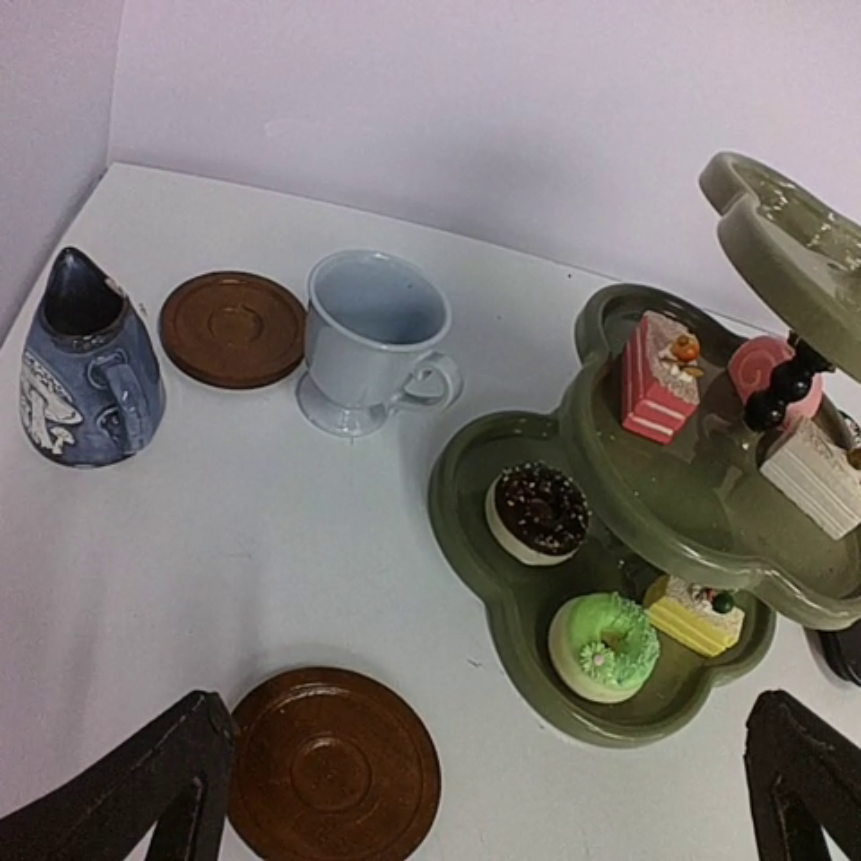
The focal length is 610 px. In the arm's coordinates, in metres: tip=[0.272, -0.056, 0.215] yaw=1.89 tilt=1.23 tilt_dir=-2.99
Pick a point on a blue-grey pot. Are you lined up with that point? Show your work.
Blue-grey pot: at (92, 399)
Spot straight below the gripper: (305, 817)
Offset right in the picture: about -0.154 m
Offset up in the picture: about 0.169 m
Picture right, in the arm's axes = (cos(yaw), sin(yaw)) = (cos(1.89), sin(1.89)) = (-0.314, 0.949)
Picture up, in the arm's axes = (-sin(yaw), cos(yaw)) = (-0.949, -0.314)
Move = offset right * picture right + offset up * picture up = -0.154 * (-0.314, 0.949) + 0.169 * (-0.949, -0.314) = (-0.112, -0.199) m
Target = tip + move = (0.272, -0.056) + (-0.112, -0.199) = (0.160, -0.255) m
Distance to move = sqrt((-0.112)^2 + (-0.199)^2) = 0.228 m
Lined up (within 0.02 m)? 0.228 >= 0.02, so no
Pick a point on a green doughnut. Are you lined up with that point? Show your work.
Green doughnut: at (603, 637)
Spot straight below the gripper: (305, 817)
Offset right in the picture: about 0.158 m
Offset up in the picture: about 0.116 m
Picture right, in the arm's axes = (cos(yaw), sin(yaw)) = (cos(1.89), sin(1.89)) = (-0.314, 0.949)
Picture up, in the arm's axes = (-sin(yaw), cos(yaw)) = (-0.949, -0.314)
Move = offset right * picture right + offset up * picture up = 0.158 * (-0.314, 0.949) + 0.116 * (-0.949, -0.314) = (-0.160, 0.114) m
Target = tip + move = (0.272, -0.056) + (-0.160, 0.114) = (0.112, 0.058) m
Distance to move = sqrt((-0.160)^2 + 0.114^2) = 0.196 m
Lined up (within 0.02 m)? 0.196 >= 0.02, so no
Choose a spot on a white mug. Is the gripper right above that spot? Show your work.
White mug: at (375, 318)
Spot straight below the gripper: (305, 817)
Offset right in the picture: about -0.013 m (measured in the arm's xy plane; from this camera angle, the point appears right of the landing spot)
Offset up in the picture: about 0.285 m
Picture right, in the arm's axes = (cos(yaw), sin(yaw)) = (cos(1.89), sin(1.89)) = (-0.314, 0.949)
Picture up, in the arm's axes = (-sin(yaw), cos(yaw)) = (-0.949, -0.314)
Move = offset right * picture right + offset up * picture up = -0.013 * (-0.314, 0.949) + 0.285 * (-0.949, -0.314) = (-0.266, -0.102) m
Target = tip + move = (0.272, -0.056) + (-0.266, -0.102) = (0.006, -0.158) m
Distance to move = sqrt((-0.266)^2 + (-0.102)^2) = 0.285 m
Lined up (within 0.02 m)? 0.285 >= 0.02, so no
